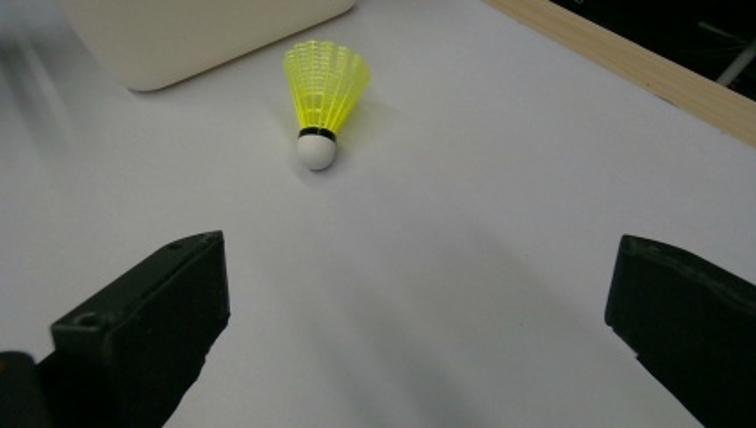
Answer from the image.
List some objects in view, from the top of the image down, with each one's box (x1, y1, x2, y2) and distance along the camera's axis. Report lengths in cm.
beige plastic container: [57, 0, 355, 91], 28.7 cm
yellow shuttlecock: [284, 41, 371, 169], 26.4 cm

